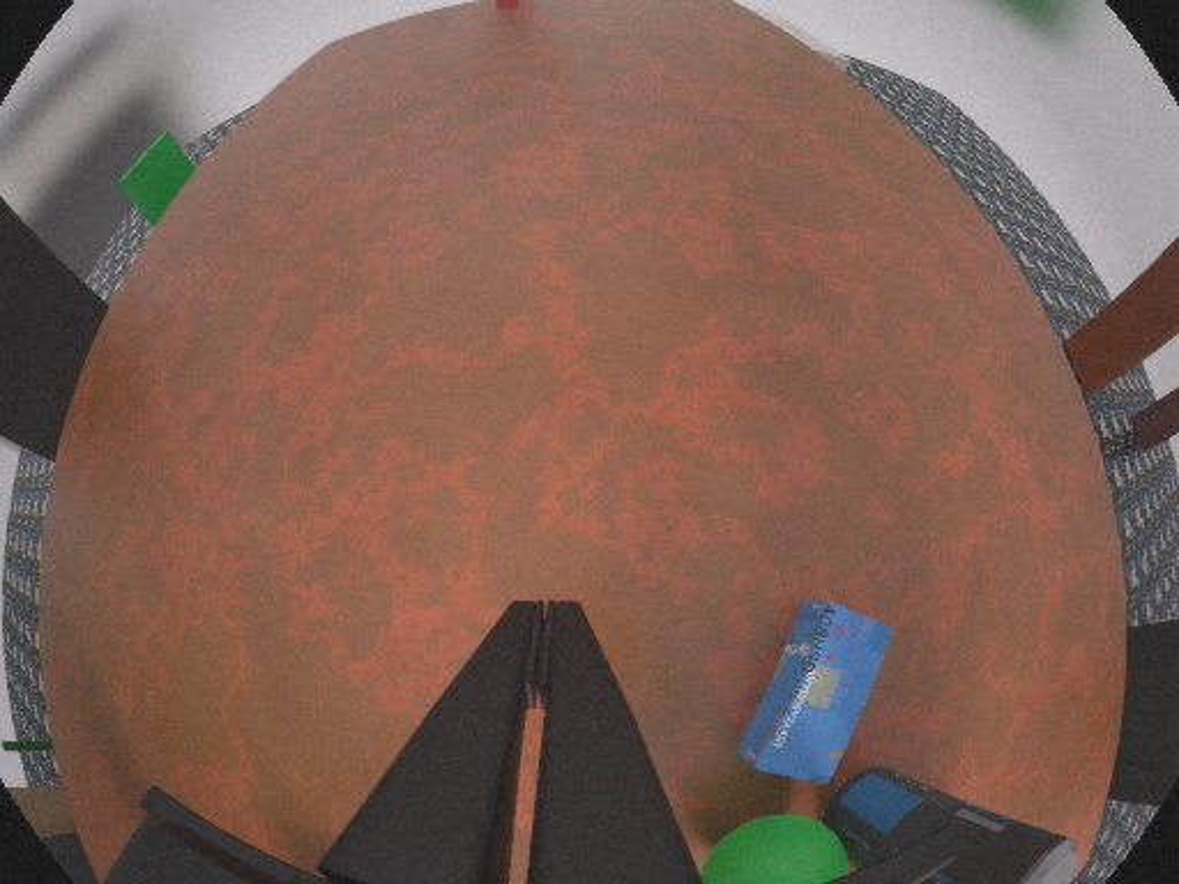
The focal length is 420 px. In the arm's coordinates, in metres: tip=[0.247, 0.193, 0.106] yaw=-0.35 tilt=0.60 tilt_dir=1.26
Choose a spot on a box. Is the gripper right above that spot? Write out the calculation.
Box: pixel (816, 694)
Going straight down, the gripper lands at: (568, 605)
Offset right in the image ≈ 0.105 m
Offset up in the image ≈ -0.047 m
Image right, in the arm's axes = (cos(yaw), sin(yaw)) = (cos(-0.35), sin(-0.35)) = (0.939, -0.343)
Image up, in the arm's axes = (-sin(yaw), cos(yaw)) = (0.343, 0.939)
Move = offset right * image right + offset up * image up = 0.105 * (0.939, -0.343) + (-0.047) * (0.343, 0.939) = (0.082, -0.080) m
New position = tip + move = (0.247, 0.193) + (0.082, -0.080) = (0.329, 0.113) m
Distance to move = sqrt(0.082^2 + (-0.080)^2) = 0.115 m
Lined up (within 0.02 m)? 0.115 >= 0.02, so no
